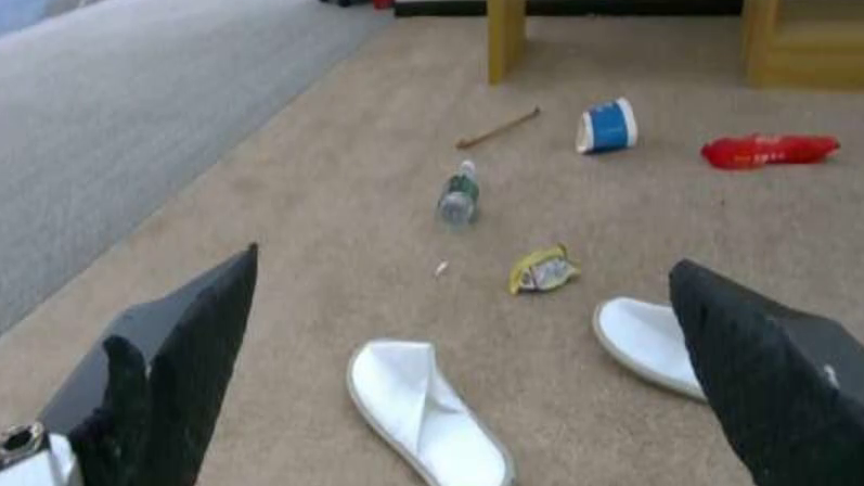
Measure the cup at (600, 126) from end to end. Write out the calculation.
Physical size ≈ 12.2 cm
Opposite edges: (578, 131), (635, 120)
Apparent size = √((635 − 578)² + (131 − 120)²) = 58 px
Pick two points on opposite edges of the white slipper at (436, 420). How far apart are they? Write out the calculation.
Physical size ≈ 9.0 cm
Opposite edges: (395, 450), (462, 402)
Apparent size = √((462 − 395)² + (450 − 402)²) = 82 px
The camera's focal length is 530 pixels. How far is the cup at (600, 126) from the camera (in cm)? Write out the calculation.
Distance from the camera = focal length × physical size ÷ apparent size = 530 × 12.2 ÷ 58 = 111.5 cm
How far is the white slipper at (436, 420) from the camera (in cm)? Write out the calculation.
Distance from the camera = focal length × physical size ÷ apparent size = 530 × 9.0 ÷ 82 = 58.2 cm
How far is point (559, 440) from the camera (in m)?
0.60
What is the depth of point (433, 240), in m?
0.92
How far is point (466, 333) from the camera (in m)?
0.74
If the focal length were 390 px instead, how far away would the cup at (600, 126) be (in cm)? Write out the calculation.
Distance from the camera = focal length × physical size ÷ apparent size = 390 × 12.2 ÷ 58 = 82.0 cm
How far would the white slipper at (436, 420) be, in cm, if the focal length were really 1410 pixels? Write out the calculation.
Distance from the camera = focal length × physical size ÷ apparent size = 1410 × 9.0 ÷ 82 = 154.8 cm
